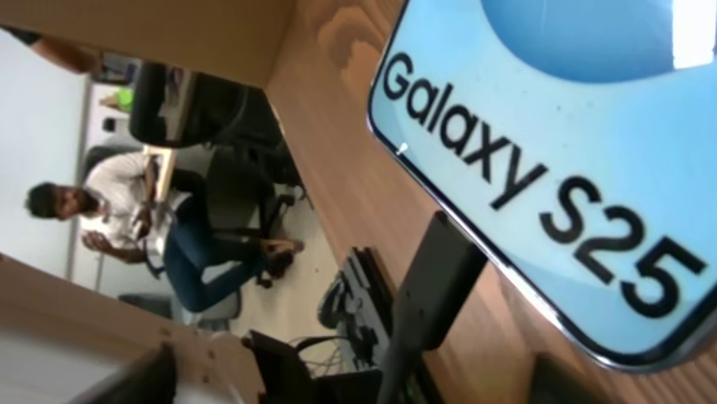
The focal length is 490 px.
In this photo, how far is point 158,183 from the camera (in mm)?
2378

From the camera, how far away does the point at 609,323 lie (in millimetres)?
57

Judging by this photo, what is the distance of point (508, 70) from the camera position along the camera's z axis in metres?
0.069

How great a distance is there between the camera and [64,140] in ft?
8.587

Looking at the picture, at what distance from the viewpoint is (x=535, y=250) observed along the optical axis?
6.5cm

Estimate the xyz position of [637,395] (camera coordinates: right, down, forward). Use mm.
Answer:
(142, 99, 250)

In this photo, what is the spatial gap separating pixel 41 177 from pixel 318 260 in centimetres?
163.2

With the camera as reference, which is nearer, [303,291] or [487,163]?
[487,163]

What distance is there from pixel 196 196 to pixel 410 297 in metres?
2.597

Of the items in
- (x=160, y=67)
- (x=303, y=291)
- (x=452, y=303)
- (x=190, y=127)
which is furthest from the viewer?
(x=303, y=291)

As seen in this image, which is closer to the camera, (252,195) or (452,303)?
(452,303)

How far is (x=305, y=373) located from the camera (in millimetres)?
338

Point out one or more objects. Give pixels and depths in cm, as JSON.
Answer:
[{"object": "charger", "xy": [425, 294], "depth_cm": 8.6}]

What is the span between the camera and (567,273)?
0.200ft

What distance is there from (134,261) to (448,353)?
2.750 m

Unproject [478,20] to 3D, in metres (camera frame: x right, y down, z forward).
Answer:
(0.018, -0.028, 0.074)

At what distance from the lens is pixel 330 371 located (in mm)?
438
